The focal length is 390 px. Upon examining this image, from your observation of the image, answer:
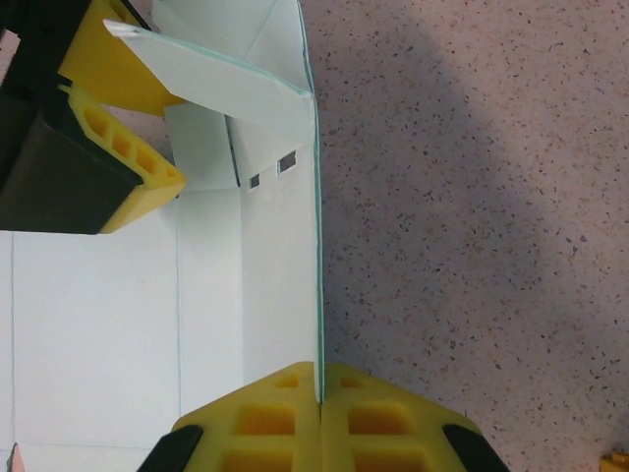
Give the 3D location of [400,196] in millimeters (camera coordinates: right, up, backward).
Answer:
(54, 28, -247)

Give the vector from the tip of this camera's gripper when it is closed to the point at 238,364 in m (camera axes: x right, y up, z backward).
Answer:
(-0.046, -0.037, -0.128)

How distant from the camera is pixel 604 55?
0.26 metres

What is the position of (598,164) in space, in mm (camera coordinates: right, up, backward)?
(182, 49, -246)

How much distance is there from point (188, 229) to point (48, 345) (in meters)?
0.11

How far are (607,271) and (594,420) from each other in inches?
3.40

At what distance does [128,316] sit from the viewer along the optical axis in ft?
0.74

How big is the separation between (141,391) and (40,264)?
0.321 feet

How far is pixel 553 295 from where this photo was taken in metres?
0.23

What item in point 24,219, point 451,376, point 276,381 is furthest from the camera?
point 451,376

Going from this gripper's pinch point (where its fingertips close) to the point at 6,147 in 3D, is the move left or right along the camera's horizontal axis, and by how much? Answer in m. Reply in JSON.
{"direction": "left", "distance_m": 0.098}

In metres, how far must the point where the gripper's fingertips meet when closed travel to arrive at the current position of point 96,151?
0.10

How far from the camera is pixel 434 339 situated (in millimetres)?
227

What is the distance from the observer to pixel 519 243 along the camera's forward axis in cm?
23.7

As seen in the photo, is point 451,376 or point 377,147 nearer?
point 451,376

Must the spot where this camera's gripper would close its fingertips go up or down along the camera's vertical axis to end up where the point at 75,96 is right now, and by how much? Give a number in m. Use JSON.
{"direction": "up", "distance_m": 0.083}

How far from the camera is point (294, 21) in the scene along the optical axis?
10.9cm

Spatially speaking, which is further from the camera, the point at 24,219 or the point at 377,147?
the point at 377,147

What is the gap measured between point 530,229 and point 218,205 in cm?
19.3

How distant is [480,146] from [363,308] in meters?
0.13

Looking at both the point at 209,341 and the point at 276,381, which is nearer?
the point at 276,381

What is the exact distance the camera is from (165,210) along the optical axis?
0.761 ft

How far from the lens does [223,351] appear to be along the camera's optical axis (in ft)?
0.73

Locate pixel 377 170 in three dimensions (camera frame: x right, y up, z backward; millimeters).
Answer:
(40, 45, -251)

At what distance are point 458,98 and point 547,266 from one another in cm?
12.4

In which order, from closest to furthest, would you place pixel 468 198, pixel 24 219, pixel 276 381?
pixel 276 381 < pixel 24 219 < pixel 468 198

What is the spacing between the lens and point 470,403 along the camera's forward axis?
0.717 ft
